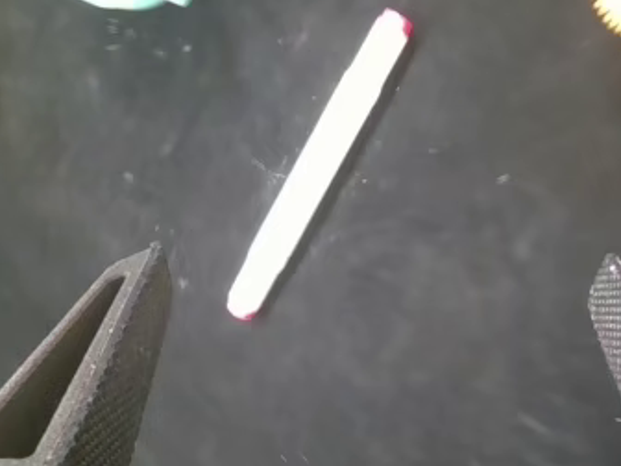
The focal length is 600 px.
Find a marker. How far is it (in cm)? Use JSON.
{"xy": [316, 163], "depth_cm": 27.6}
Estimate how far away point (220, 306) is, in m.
0.310
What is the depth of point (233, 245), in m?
0.302
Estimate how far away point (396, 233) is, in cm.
26.7
